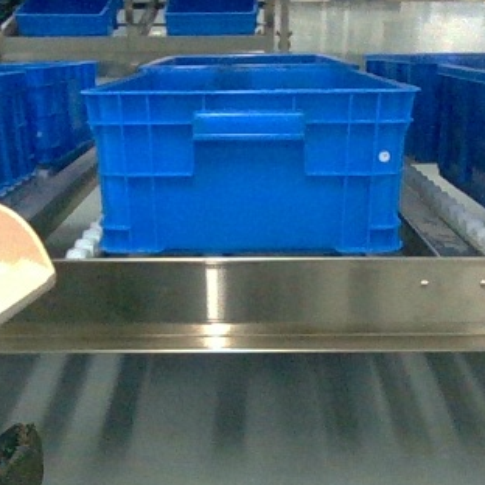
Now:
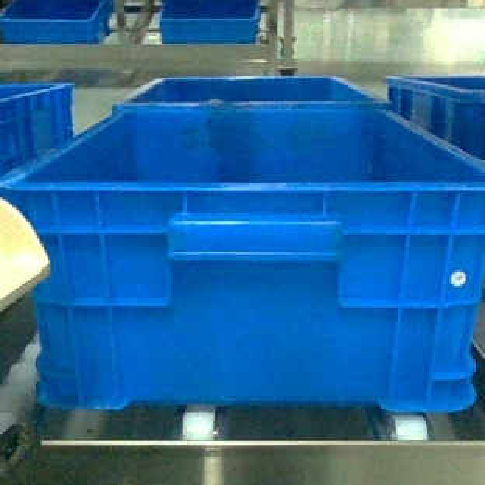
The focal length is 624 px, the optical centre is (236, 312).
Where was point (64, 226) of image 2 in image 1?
[125, 119]
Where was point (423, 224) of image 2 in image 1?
[359, 117]
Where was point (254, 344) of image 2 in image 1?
[248, 205]
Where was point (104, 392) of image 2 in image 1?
[148, 241]
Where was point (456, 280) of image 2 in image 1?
[382, 157]
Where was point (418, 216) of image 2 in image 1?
[355, 112]
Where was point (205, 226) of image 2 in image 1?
[216, 115]
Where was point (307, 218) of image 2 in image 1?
[282, 112]
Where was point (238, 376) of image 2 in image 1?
[238, 230]
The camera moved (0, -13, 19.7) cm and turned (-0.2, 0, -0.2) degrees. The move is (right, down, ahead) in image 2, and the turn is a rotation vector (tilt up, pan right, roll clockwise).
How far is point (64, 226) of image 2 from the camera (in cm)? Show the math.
Same point in image 1: (125, 119)
Lens distortion: small
Corrected for the turn = (125, 119) rotated by (0.2, 0, 0.2) degrees = (126, 116)
Parallax in y = 116 - 226 = -110 px
Pixels from centre = 116 - 312 = -196 px
Depth = (focal length · move down - pixels from centre · move ahead) / parallax = (624 · (-13) - (-196) · 19.7) / (-110) = (-8112 - (-3861.2)) / (-110) = -4250.8 / (-110) = 38.6 cm
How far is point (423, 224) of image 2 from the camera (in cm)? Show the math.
Same point in image 1: (359, 117)
Lens distortion: small
Corrected for the turn = (359, 117) rotated by (0.2, 0, 0.2) degrees = (360, 115)
Parallax in y = 115 - 224 = -109 px
Pixels from centre = 115 - 312 = -197 px
Depth = (focal length · move down - pixels from centre · move ahead) / parallax = (624 · (-13) - (-197) · 19.7) / (-109) = (-8112 - (-3880.9)) / (-109) = -4231.1 / (-109) = 38.8 cm
